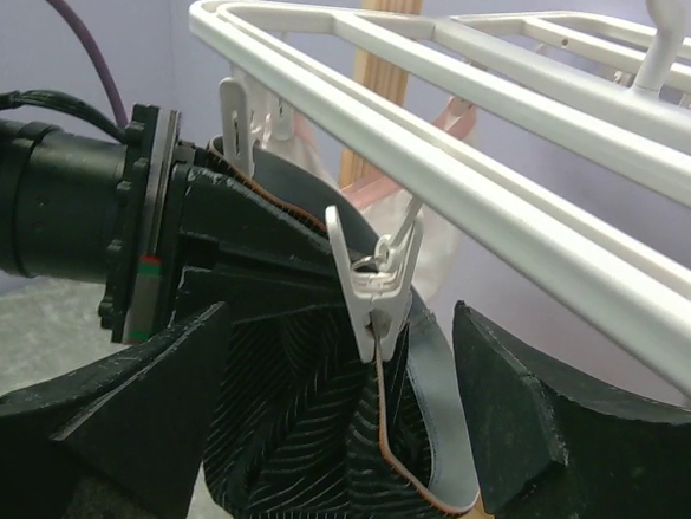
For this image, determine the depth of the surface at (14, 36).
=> It's about 670 mm away.
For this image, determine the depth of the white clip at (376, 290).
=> It's about 160 mm away.
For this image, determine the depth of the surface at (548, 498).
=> It's about 72 mm away.
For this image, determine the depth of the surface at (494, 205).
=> It's about 118 mm away.
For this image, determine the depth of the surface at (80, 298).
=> It's about 786 mm away.
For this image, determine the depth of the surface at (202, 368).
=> It's about 124 mm away.
